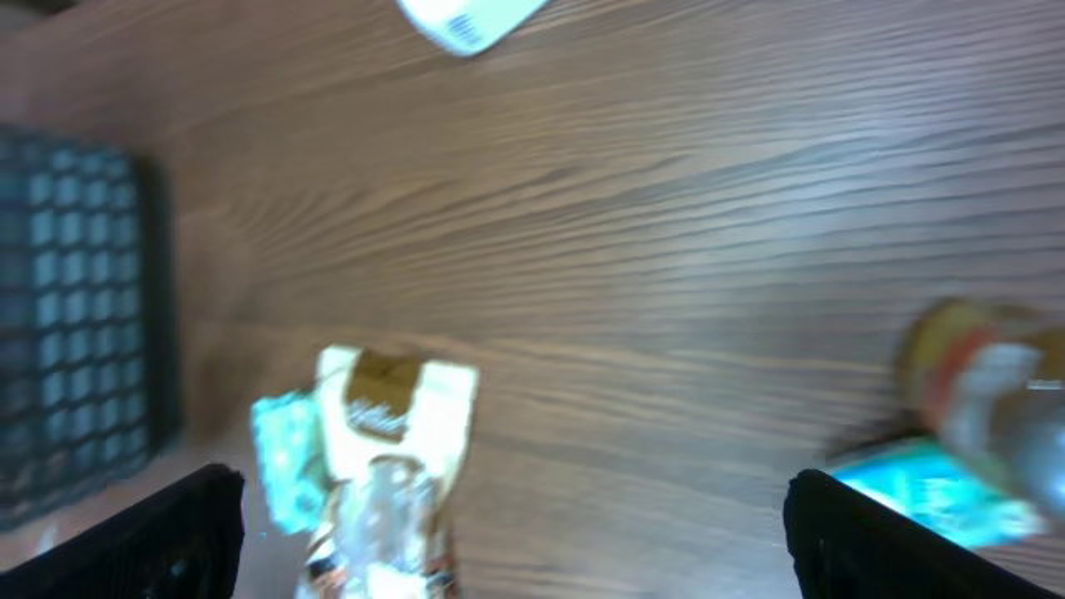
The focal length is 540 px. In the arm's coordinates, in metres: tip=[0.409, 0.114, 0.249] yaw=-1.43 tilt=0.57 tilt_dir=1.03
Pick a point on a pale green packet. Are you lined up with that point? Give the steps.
Pale green packet: at (907, 475)
Where the gripper would land: (719, 325)
Gap right in the image ≈ 0.094 m
Gap up in the image ≈ -0.065 m
Image right, in the arm's axes = (cos(yaw), sin(yaw)) = (cos(-1.43), sin(-1.43)) = (0.140, -0.990)
Image up, in the arm's axes = (-sin(yaw), cos(yaw)) = (0.990, 0.140)
Move = gap right × image right + gap up × image up = 0.094 × (0.140, -0.990) + (-0.065) × (0.990, 0.140) = (-0.051, -0.102) m
Goal = tip + move = (0.409, 0.114) + (-0.051, -0.102) = (0.358, 0.012) m
Length of the move = √((-0.051)² + (-0.102)²) = 0.114 m
Lined up (within 0.02 m)? 0.114 ≥ 0.02, so no
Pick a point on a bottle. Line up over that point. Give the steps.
Bottle: at (463, 24)
Where the gripper would land: (719, 325)
Gap right in the image ≈ -0.161 m
Gap up in the image ≈ 0.190 m
Image right, in the arm's axes = (cos(yaw), sin(yaw)) = (cos(-1.43), sin(-1.43)) = (0.140, -0.990)
Image up, in the arm's axes = (-sin(yaw), cos(yaw)) = (0.990, 0.140)
Move = gap right × image right + gap up × image up = -0.161 × (0.140, -0.990) + 0.190 × (0.990, 0.140) = (0.166, 0.186) m
Goal = tip + move = (0.409, 0.114) + (0.166, 0.186) = (0.575, 0.300) m
Length of the move = √(0.166² + 0.186²) = 0.249 m
Lined up already (within 0.02 m)? 0.249 ≥ 0.02, so no
